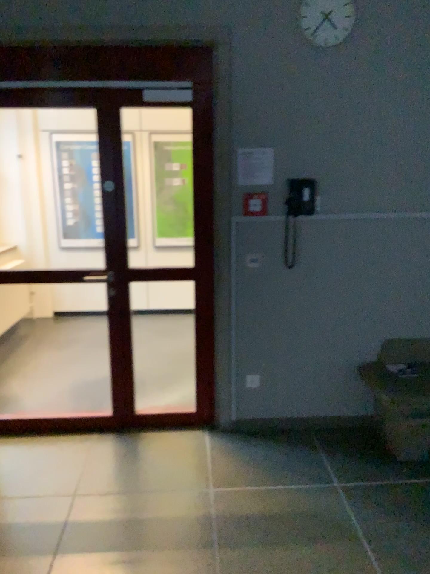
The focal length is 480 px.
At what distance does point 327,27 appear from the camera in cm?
272

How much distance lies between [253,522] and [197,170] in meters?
1.96

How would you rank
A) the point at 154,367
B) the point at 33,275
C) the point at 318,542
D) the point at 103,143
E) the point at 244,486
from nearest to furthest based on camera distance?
the point at 318,542
the point at 244,486
the point at 103,143
the point at 33,275
the point at 154,367

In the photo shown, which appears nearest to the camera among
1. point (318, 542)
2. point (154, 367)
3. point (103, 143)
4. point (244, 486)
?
point (318, 542)

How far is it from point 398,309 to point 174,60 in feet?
6.74

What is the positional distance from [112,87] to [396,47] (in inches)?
64.9

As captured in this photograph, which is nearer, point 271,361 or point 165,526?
point 165,526

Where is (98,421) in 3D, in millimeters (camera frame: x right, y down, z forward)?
(-758, 923, 3164)

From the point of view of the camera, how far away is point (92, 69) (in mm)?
2762

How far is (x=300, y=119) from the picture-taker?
284 centimetres

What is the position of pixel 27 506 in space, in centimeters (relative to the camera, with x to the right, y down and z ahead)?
(-96, 115, 247)

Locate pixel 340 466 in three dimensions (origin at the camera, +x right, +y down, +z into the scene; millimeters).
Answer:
(728, 1068, 2779)

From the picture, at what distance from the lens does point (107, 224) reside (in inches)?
118

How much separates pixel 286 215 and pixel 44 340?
10.00 feet

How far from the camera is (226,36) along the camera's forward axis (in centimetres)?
271

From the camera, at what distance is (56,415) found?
3213 millimetres

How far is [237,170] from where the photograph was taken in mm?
2902

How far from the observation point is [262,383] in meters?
3.20

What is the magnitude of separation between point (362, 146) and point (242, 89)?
2.60 feet

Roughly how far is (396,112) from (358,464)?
2070 millimetres

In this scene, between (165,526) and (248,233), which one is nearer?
(165,526)

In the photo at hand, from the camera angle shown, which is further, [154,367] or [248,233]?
[154,367]

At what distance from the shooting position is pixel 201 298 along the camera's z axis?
3.10 metres
